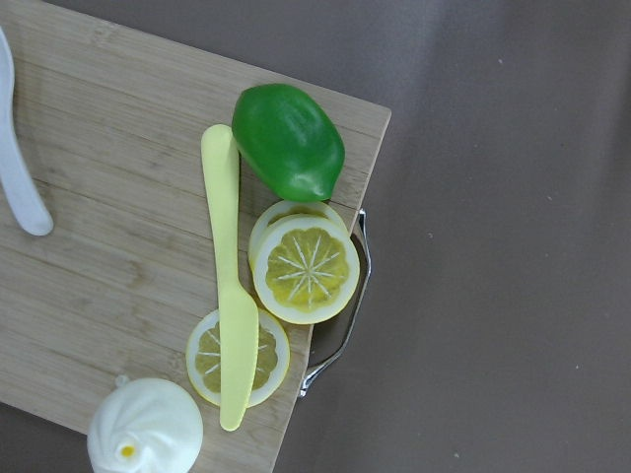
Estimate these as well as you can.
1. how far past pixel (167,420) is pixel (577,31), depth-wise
0.054 meters
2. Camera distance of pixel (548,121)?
0.282 meters
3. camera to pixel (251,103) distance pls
0.236 meters
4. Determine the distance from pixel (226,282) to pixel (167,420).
0.077 meters
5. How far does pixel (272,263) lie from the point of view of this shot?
0.251 meters
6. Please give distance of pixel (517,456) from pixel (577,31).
0.264 meters
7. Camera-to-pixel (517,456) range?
0.265 meters
